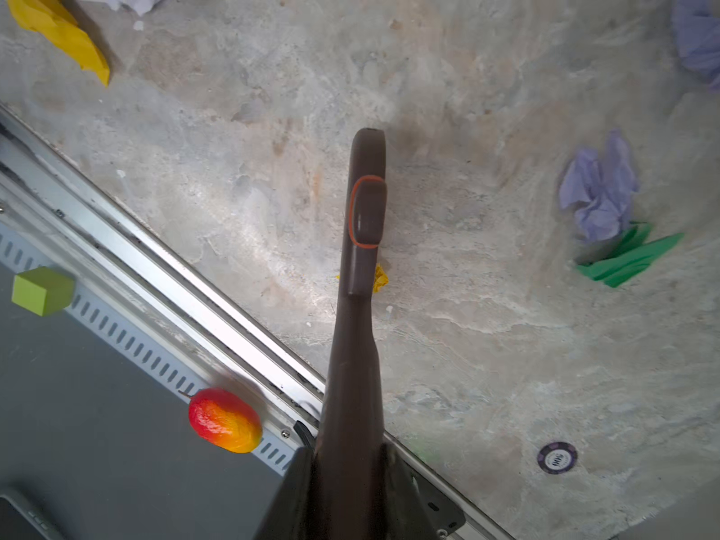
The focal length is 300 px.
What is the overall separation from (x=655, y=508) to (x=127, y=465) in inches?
24.72

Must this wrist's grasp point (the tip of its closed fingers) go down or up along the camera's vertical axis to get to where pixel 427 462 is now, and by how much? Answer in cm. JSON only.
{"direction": "down", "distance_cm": 14.8}

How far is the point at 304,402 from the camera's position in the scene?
1.060 ft

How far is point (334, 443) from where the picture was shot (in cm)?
8.1

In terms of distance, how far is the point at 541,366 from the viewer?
31.2 cm

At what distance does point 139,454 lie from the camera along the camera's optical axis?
1.109 ft

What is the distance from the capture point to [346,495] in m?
0.069

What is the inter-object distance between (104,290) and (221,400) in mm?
161

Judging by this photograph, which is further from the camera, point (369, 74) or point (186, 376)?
point (186, 376)

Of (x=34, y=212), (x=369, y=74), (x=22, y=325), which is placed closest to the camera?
(x=369, y=74)

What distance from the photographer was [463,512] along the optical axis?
0.313 m

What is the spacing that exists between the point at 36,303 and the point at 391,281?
33.5 centimetres

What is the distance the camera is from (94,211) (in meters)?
0.277

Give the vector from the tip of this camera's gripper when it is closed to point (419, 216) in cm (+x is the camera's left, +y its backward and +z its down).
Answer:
(-6.0, -18.7, -10.0)

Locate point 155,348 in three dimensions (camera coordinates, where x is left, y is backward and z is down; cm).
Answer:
(22.1, -30.6, 7.9)

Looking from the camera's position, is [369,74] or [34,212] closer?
[369,74]

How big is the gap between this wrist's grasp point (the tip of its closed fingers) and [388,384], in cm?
23.9

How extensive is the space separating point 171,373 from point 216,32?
0.305 metres

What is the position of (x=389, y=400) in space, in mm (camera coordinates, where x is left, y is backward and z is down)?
(-31, -323, 134)

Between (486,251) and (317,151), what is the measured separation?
0.562 ft

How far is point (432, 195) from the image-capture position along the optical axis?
0.273 meters

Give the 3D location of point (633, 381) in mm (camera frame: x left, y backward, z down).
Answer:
(-270, -314, 104)

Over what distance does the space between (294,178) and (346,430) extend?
0.227 m

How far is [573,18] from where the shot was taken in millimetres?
244

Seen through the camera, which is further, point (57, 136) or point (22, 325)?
point (22, 325)

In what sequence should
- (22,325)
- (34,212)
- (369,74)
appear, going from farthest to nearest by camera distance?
(22,325) > (34,212) > (369,74)

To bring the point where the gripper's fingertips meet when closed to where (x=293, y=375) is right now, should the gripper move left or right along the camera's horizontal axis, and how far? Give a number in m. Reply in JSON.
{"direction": "left", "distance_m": 0.065}
